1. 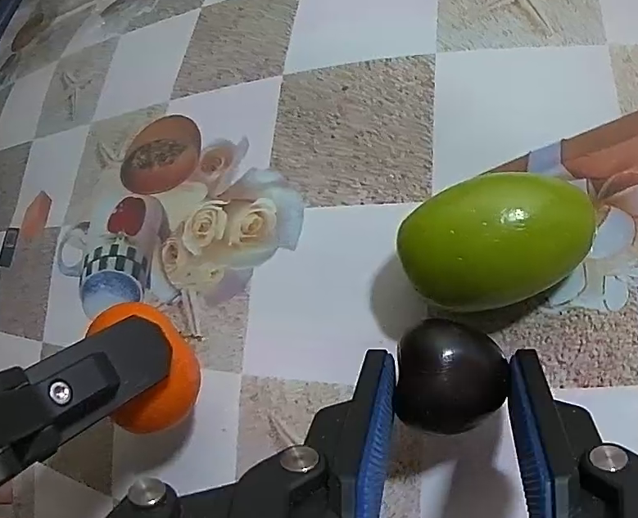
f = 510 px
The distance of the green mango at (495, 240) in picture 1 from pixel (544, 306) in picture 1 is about 3.6 cm.
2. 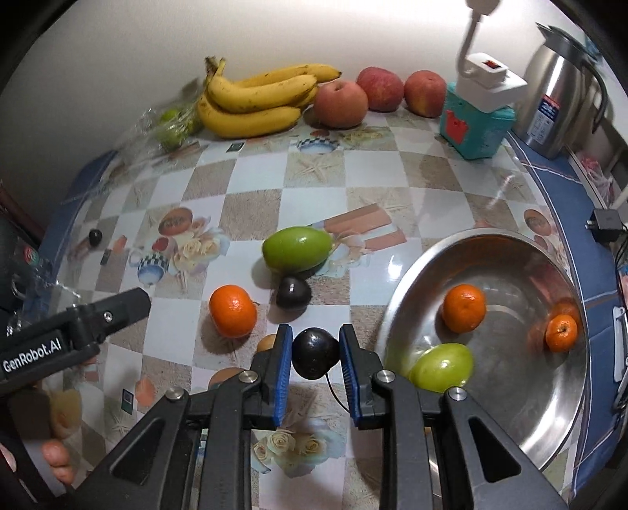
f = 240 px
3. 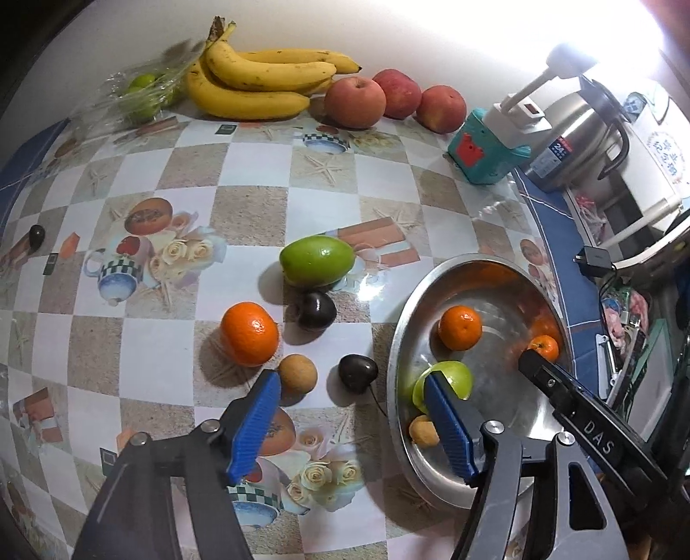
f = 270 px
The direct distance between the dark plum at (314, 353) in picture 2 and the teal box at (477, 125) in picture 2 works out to 29.5 cm.
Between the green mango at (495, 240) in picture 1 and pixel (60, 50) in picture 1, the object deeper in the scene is pixel (60, 50) in picture 1.
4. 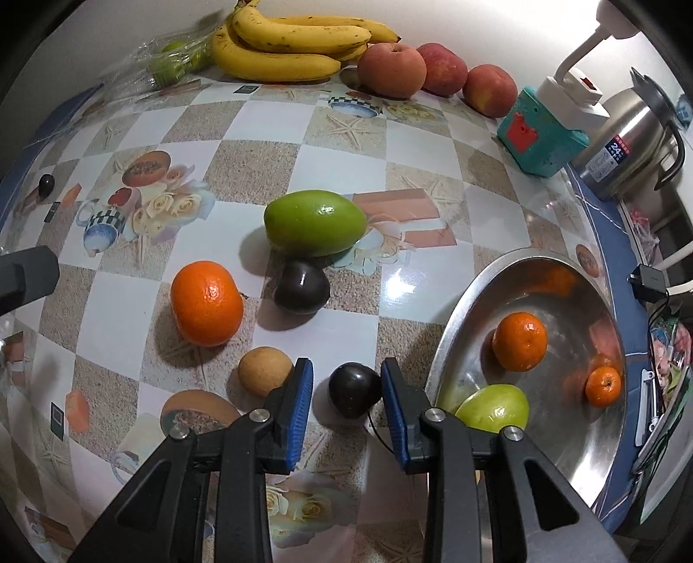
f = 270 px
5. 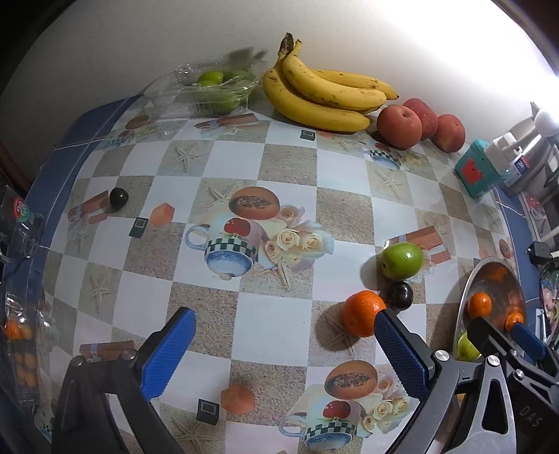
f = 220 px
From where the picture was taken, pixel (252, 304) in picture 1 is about 18.4 cm away.
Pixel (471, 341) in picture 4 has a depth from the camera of 14.8 cm.
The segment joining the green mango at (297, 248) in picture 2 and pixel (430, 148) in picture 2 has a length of 22.8 cm.
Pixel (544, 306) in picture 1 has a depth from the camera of 14.0 cm.
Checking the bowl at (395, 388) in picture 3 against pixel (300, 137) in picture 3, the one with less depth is the bowl at (395, 388) in picture 3.
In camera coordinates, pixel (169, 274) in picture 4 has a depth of 13.6 cm.
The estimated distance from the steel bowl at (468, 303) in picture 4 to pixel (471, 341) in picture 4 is 3.8 cm.
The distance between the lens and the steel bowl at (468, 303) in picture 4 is 12.3 cm.
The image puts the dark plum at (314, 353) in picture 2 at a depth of 11.2 cm.
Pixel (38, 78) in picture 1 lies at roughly 32.3 cm from the camera.
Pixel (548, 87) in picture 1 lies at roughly 15.6 cm from the camera.
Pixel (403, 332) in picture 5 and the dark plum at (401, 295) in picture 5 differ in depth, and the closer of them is pixel (403, 332) in picture 5.
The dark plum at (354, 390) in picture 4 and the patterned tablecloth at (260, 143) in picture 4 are 18.5 cm apart.
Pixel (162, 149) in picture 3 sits 19.8 cm from the camera.
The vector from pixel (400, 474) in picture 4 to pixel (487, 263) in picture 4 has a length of 15.1 cm.
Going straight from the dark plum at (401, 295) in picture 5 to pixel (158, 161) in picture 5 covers 32.6 cm.
